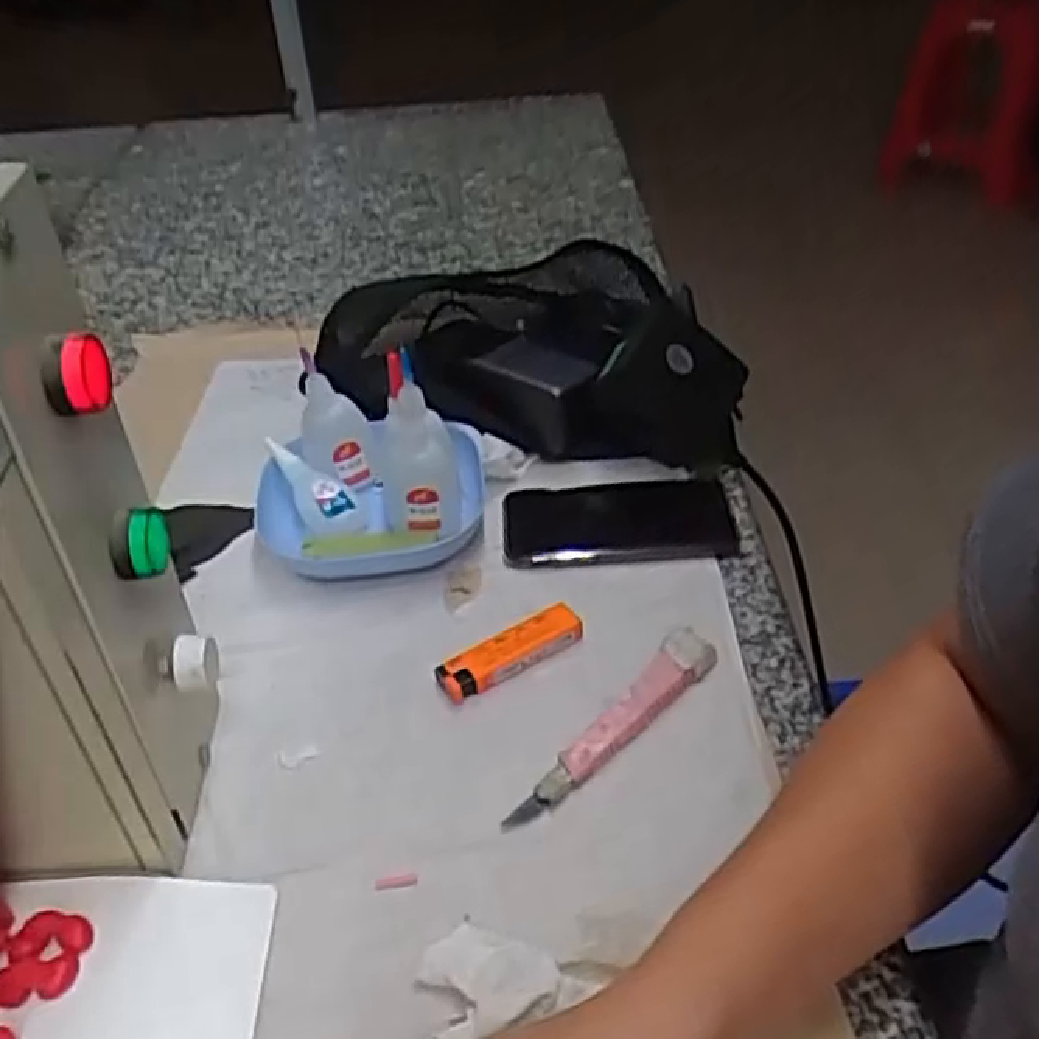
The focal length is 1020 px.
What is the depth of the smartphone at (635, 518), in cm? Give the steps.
Opposite edges: (503, 530), (734, 516)
Actual size parallel to the image plane ≈ 14.1 cm
Size in pixels = √((734 - 503)² + (530 - 516)²) = 231 px
Depth = focal length · actual size / size in pixels = 1020 · 14.1 / 231 = 62.3 cm
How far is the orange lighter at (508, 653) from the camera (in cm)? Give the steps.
Opposite edges: (440, 688), (578, 615)
Actual size parallel to the image plane ≈ 8.3 cm
Size in pixels = √((578 - 440)² + (688 - 615)²) = 156 px
Depth = focal length · actual size / size in pixels = 1020 · 8.3 / 156 = 54.3 cm
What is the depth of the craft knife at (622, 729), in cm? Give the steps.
Opposite edges: (507, 830), (701, 636)
Actual size parallel to the image plane ≈ 13.4 cm
Size in pixels = √((701 - 507)² + (830 - 636)²) = 274 px
Depth = focal length · actual size / size in pixels = 1020 · 13.4 / 274 = 49.9 cm
